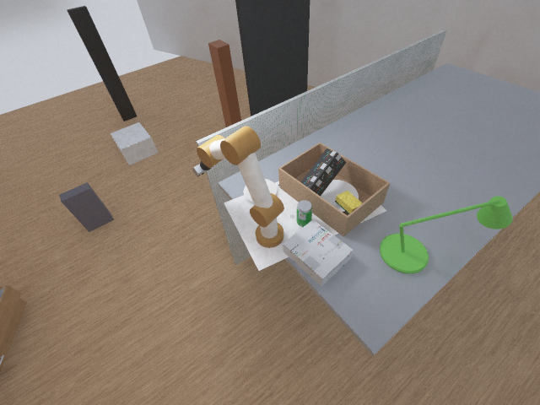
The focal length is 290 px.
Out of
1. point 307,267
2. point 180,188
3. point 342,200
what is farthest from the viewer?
point 180,188

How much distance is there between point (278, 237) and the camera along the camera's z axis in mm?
1107

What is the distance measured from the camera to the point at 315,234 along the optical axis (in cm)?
107.5

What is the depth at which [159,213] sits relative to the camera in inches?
98.32

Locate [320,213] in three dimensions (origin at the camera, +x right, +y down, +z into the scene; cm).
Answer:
(20.6, 4.7, 117.6)

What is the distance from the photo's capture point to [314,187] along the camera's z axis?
45.58 inches

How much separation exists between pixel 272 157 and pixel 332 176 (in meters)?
0.410

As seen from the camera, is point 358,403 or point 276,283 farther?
point 276,283

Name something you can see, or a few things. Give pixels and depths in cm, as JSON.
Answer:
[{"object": "sponge", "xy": [348, 202], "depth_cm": 116.0}, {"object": "jar", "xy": [304, 213], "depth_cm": 110.9}, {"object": "box", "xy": [317, 251], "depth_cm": 102.6}]

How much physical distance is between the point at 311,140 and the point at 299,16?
3.612 ft

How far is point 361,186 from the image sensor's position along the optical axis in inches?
50.22

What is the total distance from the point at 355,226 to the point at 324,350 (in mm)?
940

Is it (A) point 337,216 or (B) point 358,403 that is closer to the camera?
(A) point 337,216

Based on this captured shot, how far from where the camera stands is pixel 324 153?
119.2 centimetres

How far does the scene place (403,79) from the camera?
78.88 inches

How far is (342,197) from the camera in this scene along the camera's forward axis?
1.176 m

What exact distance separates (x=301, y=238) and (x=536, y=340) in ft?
5.460

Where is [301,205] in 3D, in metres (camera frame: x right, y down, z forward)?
(0.123, 0.011, 1.115)
